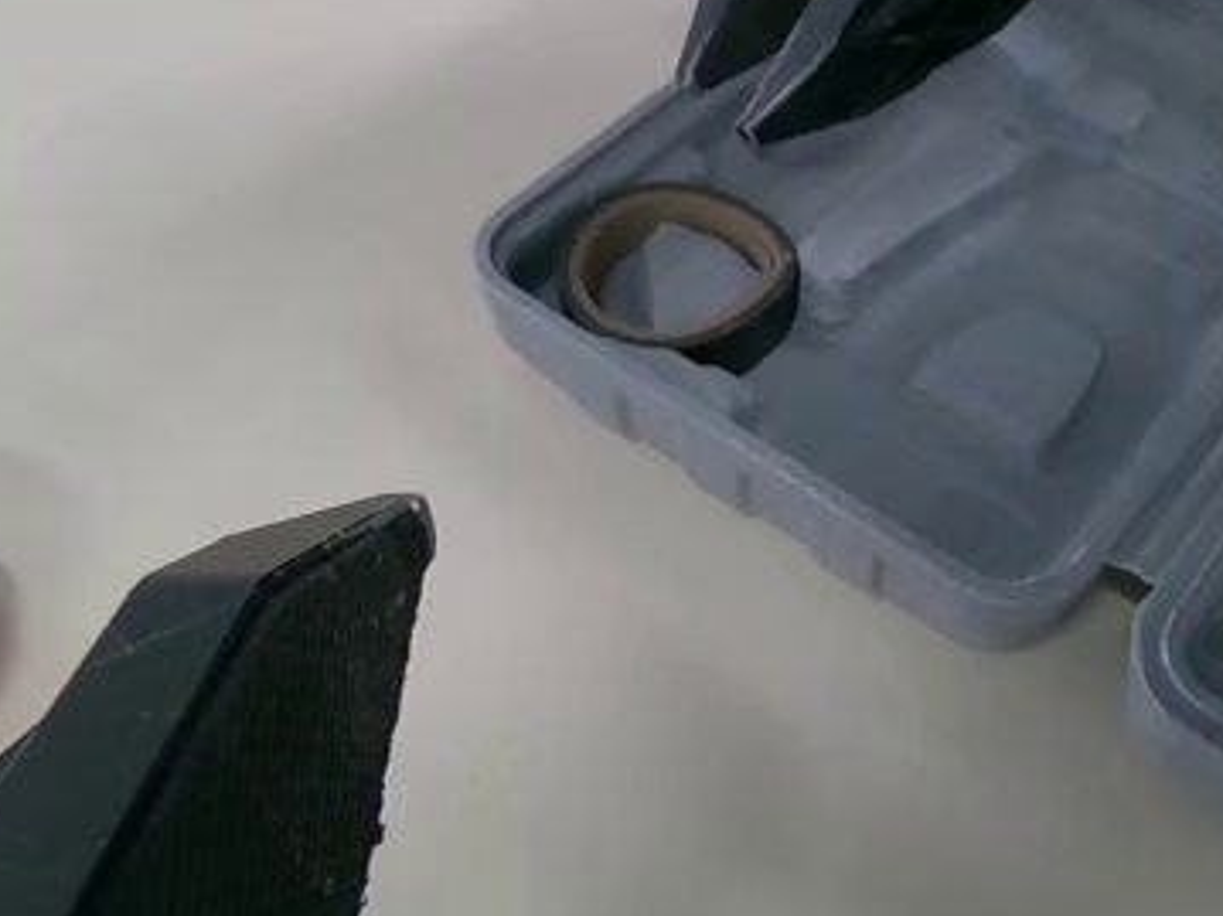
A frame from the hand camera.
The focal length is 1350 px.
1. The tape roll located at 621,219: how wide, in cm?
Approximately 4 cm.
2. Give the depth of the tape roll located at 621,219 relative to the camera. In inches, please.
Approximately 10 in.
